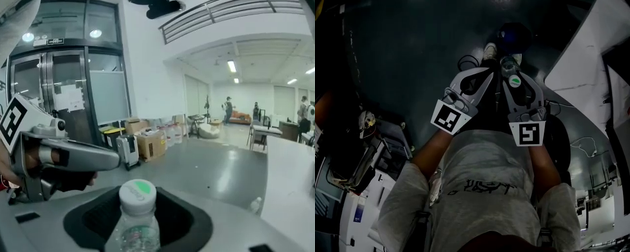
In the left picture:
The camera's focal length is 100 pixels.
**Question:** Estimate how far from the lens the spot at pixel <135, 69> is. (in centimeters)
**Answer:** The camera is 222.4 centimeters from the spot at pixel <135, 69>.

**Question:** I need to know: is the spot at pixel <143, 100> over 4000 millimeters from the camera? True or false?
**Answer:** False

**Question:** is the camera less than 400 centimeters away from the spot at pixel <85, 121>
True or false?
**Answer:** True

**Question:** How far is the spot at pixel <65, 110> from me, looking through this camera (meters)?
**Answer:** It's 1.426 meters away.

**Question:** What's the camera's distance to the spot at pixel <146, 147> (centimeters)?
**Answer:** Approximately 165.4 centimeters.

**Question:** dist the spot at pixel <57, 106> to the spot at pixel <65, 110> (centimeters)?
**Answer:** Somewhere around 16.4 centimeters.

